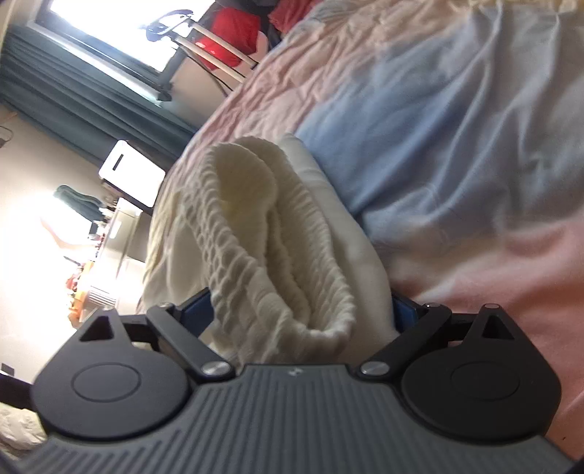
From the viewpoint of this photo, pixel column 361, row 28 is 12.2 inches away.
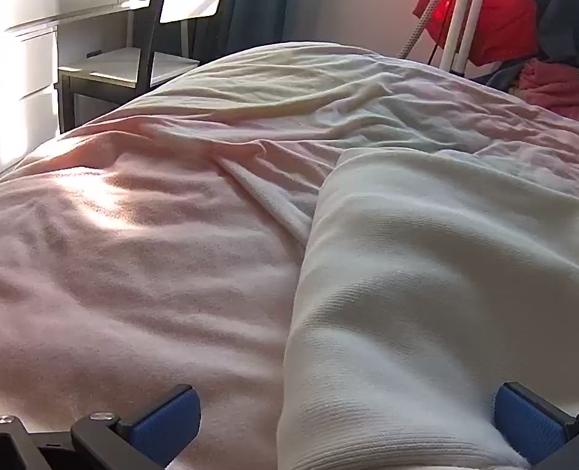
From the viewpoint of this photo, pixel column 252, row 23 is 66.3 inches away.
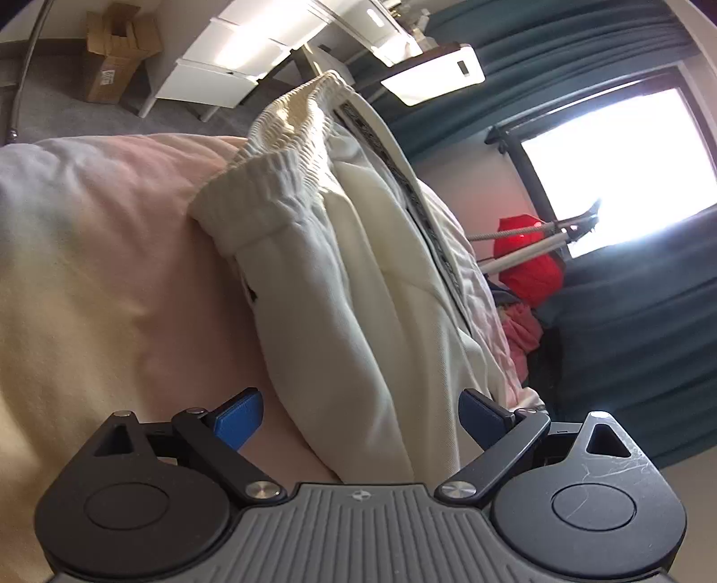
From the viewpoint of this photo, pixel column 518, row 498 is 2.1 inches away.
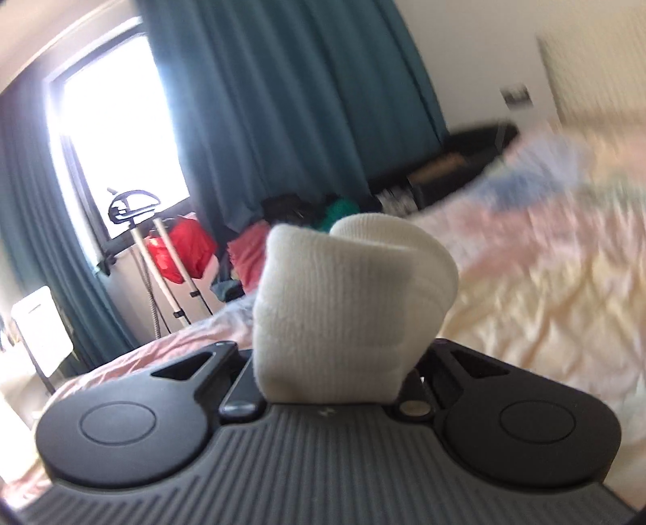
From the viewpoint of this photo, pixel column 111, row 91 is 52.5 inches away.
